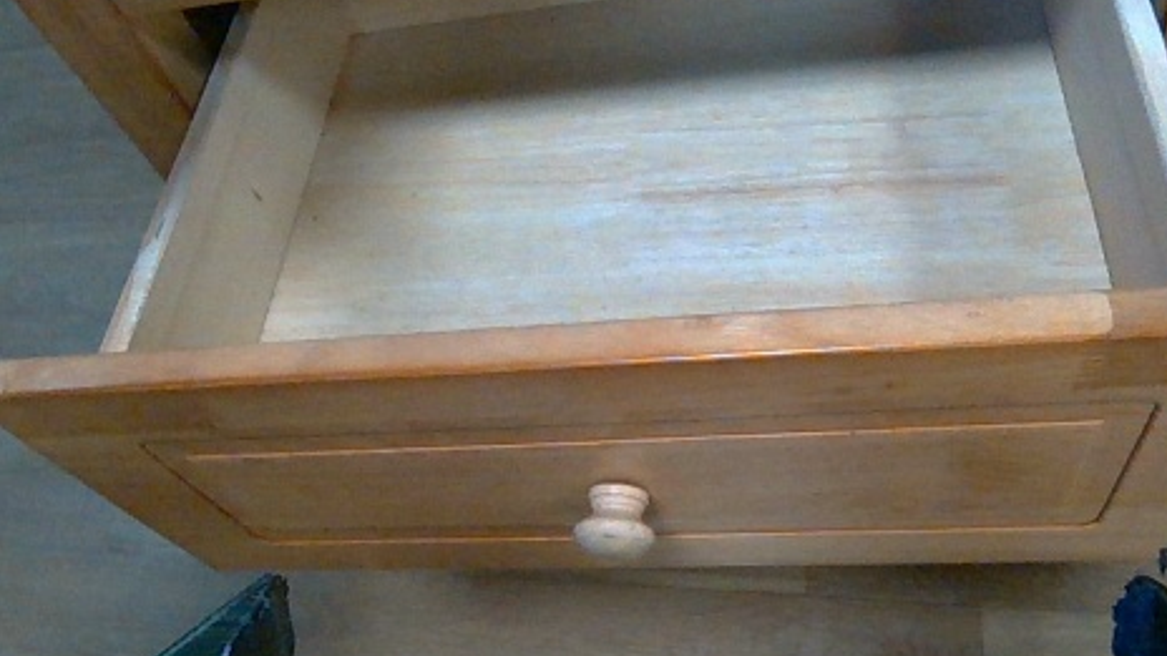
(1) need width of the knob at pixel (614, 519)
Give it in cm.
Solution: 2.0 cm.
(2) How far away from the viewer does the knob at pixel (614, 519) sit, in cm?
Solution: 30.1 cm.
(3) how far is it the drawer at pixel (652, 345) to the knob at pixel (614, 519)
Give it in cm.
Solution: 7.5 cm.
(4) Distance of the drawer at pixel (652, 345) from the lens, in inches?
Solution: 9.6 in.
